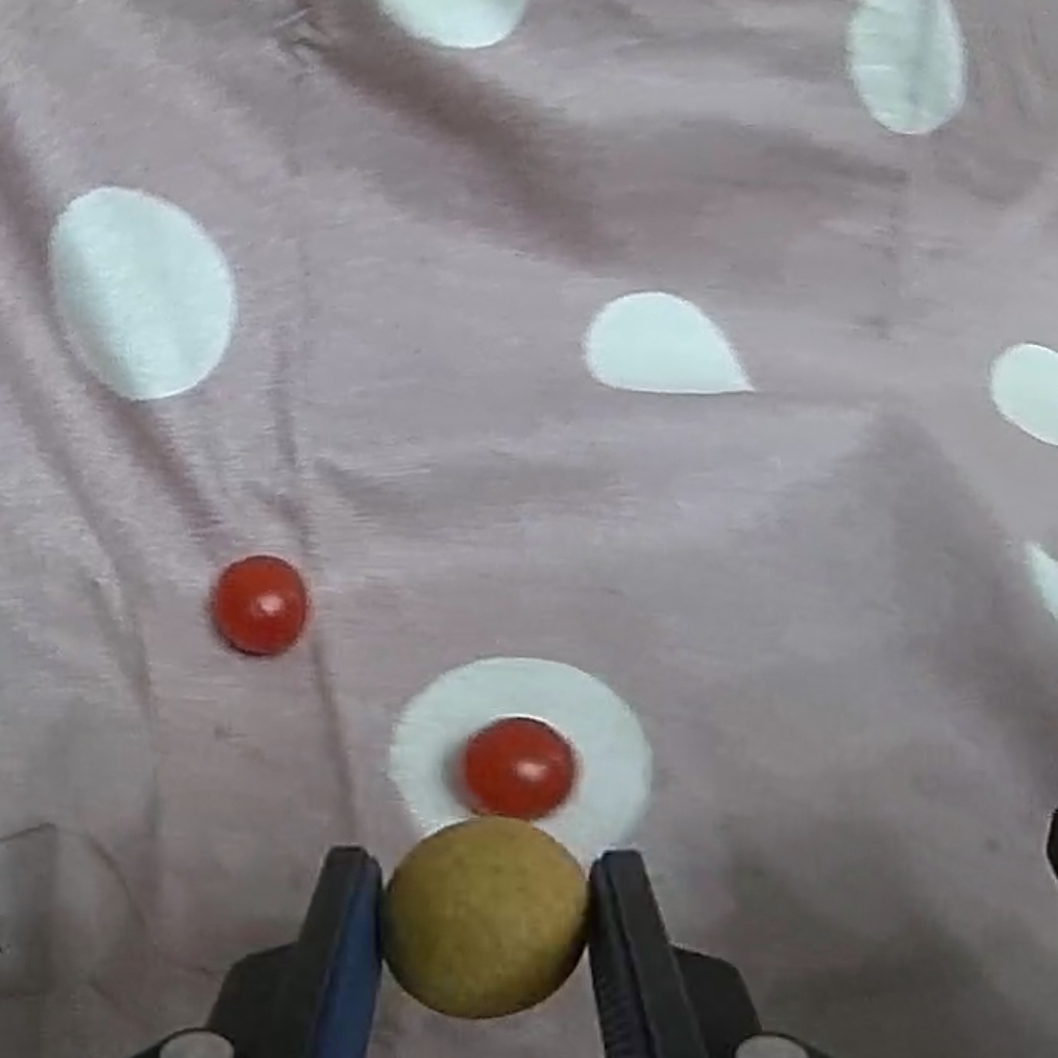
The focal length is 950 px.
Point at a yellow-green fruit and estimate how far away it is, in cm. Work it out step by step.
Pixel: (488, 903)
Opposite edges: (485, 816), (485, 1018)
Span in pixels = 1018 − 816 = 202 px
Physical span ≈ 2.5 cm
Depth = focal length × physical span ÷ span in pixels = 950 × 2.5 ÷ 202 = 11.8 cm
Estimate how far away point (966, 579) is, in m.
0.266
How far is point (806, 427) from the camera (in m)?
0.314
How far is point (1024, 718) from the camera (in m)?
0.241
